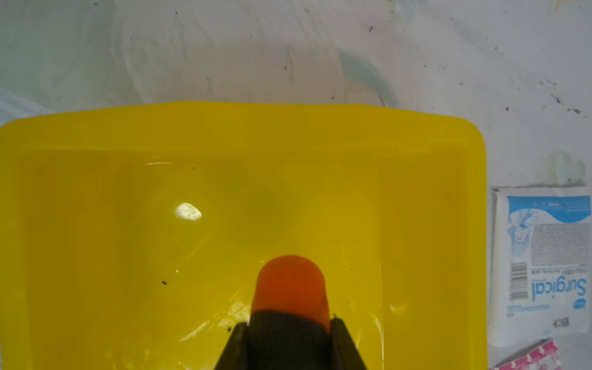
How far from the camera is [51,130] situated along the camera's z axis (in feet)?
0.274

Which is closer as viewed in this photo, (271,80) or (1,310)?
(1,310)

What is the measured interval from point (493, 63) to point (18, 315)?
29.3 cm

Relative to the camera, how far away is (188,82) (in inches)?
6.37

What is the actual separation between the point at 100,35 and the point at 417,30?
7.86 inches

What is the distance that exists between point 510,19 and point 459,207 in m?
0.183

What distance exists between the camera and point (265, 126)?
9.9 cm

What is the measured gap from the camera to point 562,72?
229mm

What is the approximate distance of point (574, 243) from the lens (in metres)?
0.231

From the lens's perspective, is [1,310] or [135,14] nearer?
[1,310]

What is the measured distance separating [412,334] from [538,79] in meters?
0.210

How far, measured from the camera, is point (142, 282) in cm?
15.6

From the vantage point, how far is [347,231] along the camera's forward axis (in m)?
0.183

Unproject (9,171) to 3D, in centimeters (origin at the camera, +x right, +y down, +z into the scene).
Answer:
(-8.6, -0.4, 8.2)

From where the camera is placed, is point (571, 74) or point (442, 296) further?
point (571, 74)

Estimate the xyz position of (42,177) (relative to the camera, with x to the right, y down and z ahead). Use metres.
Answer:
(-0.081, -0.002, 0.088)

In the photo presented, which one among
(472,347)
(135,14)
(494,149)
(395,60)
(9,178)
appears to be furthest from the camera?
(494,149)

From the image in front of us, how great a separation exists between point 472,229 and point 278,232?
3.97 inches

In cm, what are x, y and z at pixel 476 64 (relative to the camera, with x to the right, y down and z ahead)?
(13.3, -8.3, 20.9)

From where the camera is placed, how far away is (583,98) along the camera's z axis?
235mm

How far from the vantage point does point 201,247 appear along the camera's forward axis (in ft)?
0.535

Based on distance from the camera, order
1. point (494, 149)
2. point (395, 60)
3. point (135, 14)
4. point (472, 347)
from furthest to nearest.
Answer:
point (494, 149)
point (395, 60)
point (135, 14)
point (472, 347)
